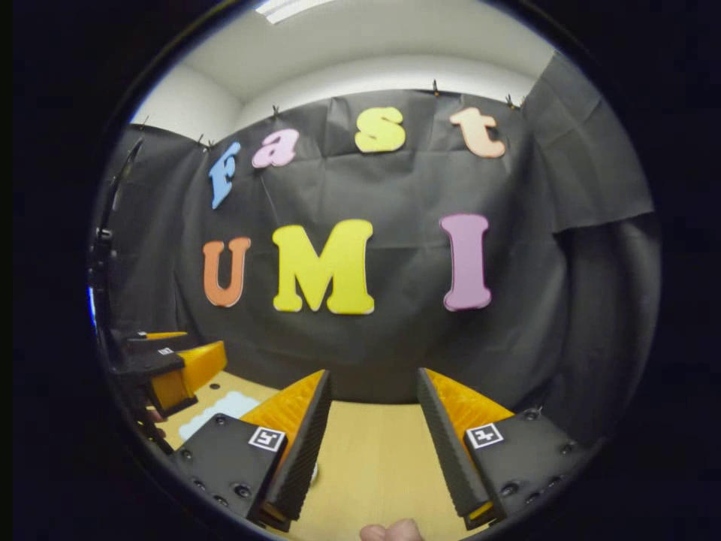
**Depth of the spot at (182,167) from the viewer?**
736 mm.

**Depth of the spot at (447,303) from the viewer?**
679 mm.

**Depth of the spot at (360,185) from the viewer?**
753 mm.

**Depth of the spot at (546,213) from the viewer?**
664 mm.

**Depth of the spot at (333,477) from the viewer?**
359 mm.

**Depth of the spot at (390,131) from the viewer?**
746 mm.

